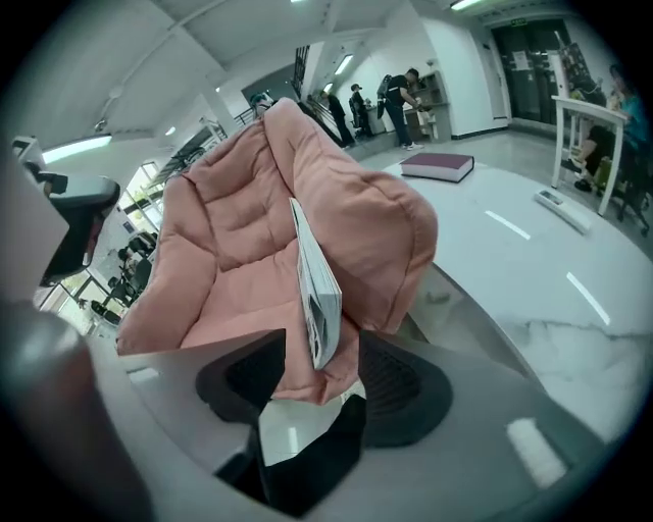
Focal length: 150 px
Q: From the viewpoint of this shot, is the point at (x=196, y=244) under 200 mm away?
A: no
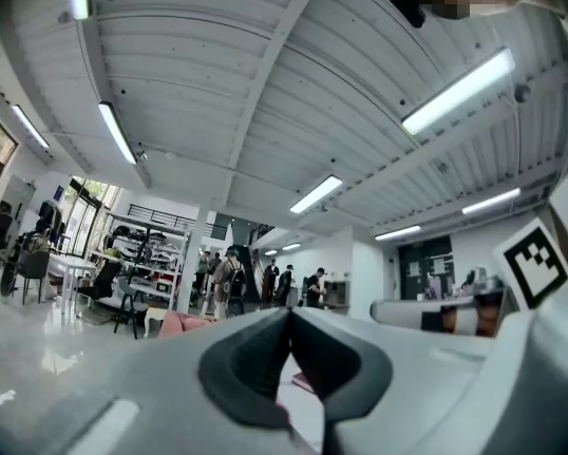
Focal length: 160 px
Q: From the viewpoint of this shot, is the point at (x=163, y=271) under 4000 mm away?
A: yes
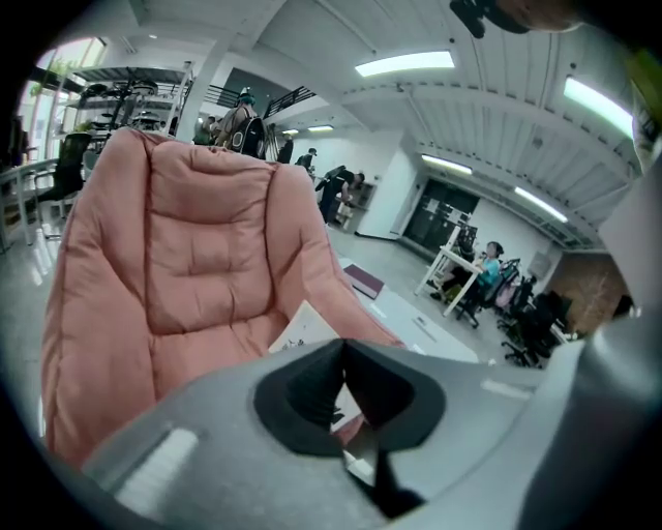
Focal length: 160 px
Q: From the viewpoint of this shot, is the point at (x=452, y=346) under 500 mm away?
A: no
